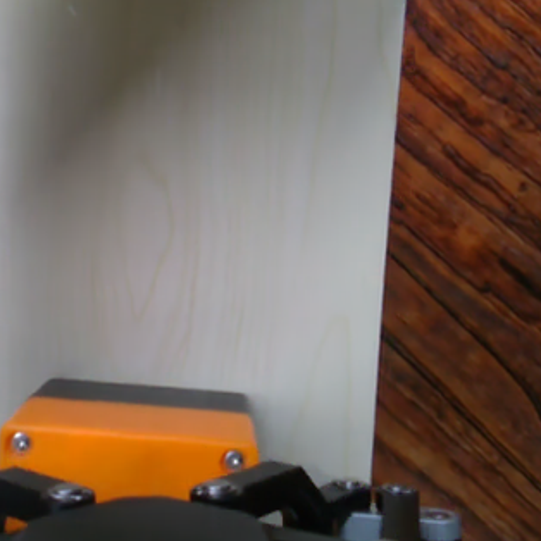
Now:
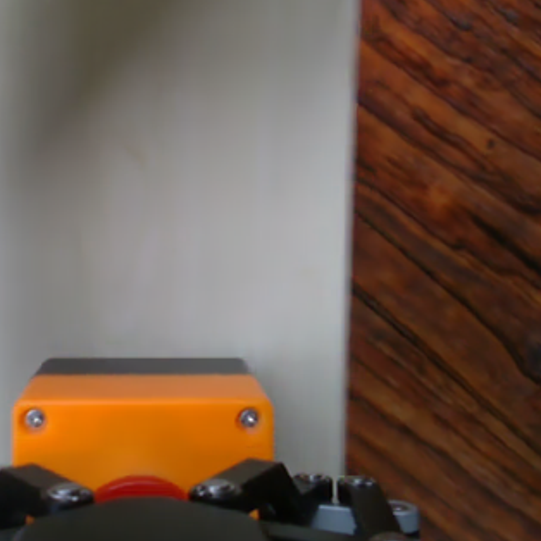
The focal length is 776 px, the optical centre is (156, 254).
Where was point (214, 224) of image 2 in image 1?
[255, 259]
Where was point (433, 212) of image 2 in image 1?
[461, 253]
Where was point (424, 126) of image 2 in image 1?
[457, 164]
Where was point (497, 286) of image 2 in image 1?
[522, 333]
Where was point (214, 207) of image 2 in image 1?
[256, 241]
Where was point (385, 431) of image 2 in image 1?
[398, 476]
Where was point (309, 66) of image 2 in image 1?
[365, 99]
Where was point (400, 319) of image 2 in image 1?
[421, 361]
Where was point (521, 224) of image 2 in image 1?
out of view
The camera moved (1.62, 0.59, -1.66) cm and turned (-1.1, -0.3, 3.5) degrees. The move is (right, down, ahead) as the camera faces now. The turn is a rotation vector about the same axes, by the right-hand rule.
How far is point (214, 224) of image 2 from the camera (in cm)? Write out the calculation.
Same point in image 1: (255, 259)
Lens distortion: small
Corrected for the turn = (255, 259) rotated by (1.1, 0.3, -3.5) degrees = (259, 238)
Disparity in x = 259 − 214 = 45 px
Pixels from centre = 259 − 156 = 103 px
Depth = (focal length × move right − pixels from centre × move ahead) ÷ disparity = (776 × 1.62 − 103 × (-1.66)) ÷ 45 = (1257.12 − (-170.98)) ÷ 45 = 1428.1 ÷ 45 = 31.7 cm
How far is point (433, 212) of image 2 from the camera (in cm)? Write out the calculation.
Same point in image 1: (461, 253)
Lens distortion: small
Corrected for the turn = (461, 253) rotated by (1.1, 0.3, -3.5) degrees = (465, 219)
Disparity in x = 465 − 433 = 32 px
Pixels from centre = 465 − 156 = 309 px
Depth = (focal length × move right − pixels from centre × move ahead) ÷ disparity = (776 × 1.62 − 309 × (-1.66)) ÷ 32 = (1257.12 − (-512.94)) ÷ 32 = 1770.06 ÷ 32 = 55.3 cm
